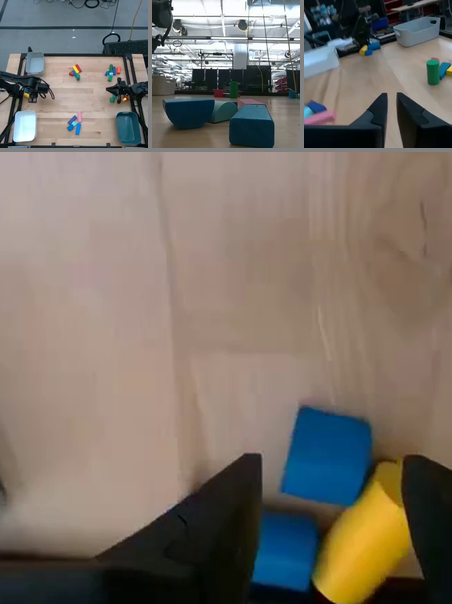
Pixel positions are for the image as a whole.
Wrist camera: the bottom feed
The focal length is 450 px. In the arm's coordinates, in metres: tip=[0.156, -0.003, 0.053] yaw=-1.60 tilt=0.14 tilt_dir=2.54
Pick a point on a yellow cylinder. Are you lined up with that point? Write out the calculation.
Yellow cylinder: pixel (365, 546)
Where the gripper would land: (331, 372)
Gap right in the picture ≈ 0.016 m
Gap up in the picture ≈ -0.064 m
Picture right, in the arm's axes = (cos(yaw), sin(yaw)) = (cos(-1.60), sin(-1.60)) = (-0.029, -1.000)
Picture up, in the arm's axes = (-sin(yaw), cos(yaw)) = (1.000, -0.029)
Move = gap right * picture right + gap up * picture up = 0.016 * (-0.029, -1.000) + (-0.064) * (1.000, -0.029) = (-0.064, -0.014) m
Target = tip + move = (0.156, -0.003) + (-0.064, -0.014) = (0.092, -0.017) m
Length of the move = sqrt((-0.064)^2 + (-0.014)^2) = 0.066 m
Lined up (within 0.02 m)? 0.066 >= 0.02, so no
